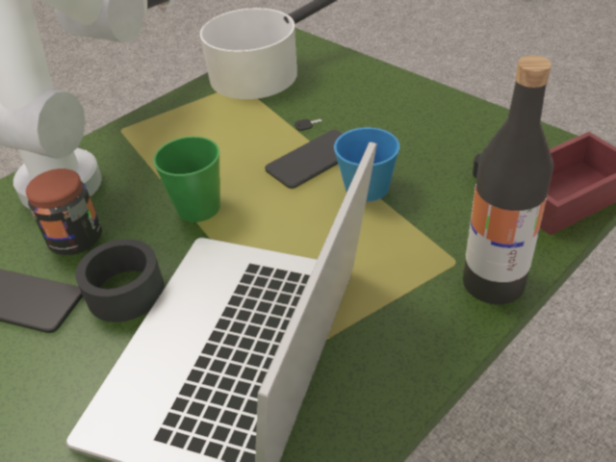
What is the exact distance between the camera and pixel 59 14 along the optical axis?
3.400ft

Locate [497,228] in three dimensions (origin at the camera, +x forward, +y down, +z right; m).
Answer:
(0.711, -0.003, 0.206)

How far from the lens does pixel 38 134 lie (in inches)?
34.54

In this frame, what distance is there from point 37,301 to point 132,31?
0.48 meters

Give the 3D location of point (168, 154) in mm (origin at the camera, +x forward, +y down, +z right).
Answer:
(925, -108, -197)

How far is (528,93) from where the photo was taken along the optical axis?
62.0 cm

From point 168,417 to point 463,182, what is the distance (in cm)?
53.8

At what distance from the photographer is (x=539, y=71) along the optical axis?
602mm

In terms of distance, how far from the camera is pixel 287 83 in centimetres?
118.9

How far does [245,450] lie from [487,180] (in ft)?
1.22

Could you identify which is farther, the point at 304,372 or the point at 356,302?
the point at 356,302

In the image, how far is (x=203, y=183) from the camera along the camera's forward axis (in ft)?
2.90

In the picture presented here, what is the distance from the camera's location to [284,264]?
845 millimetres

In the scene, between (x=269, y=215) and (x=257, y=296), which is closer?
(x=257, y=296)

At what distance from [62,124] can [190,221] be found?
0.732 feet

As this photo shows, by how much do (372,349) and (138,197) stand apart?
1.465 feet

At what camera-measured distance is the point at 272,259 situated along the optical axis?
0.85 m

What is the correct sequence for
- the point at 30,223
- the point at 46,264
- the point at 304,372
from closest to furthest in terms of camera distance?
the point at 304,372 → the point at 46,264 → the point at 30,223

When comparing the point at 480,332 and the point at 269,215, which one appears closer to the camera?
the point at 480,332

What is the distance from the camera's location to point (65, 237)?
0.87 m

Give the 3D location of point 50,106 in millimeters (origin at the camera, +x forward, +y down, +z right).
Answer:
(887, -169, -350)

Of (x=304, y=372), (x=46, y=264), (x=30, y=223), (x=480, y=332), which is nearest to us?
(x=304, y=372)

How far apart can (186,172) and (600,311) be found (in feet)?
4.84
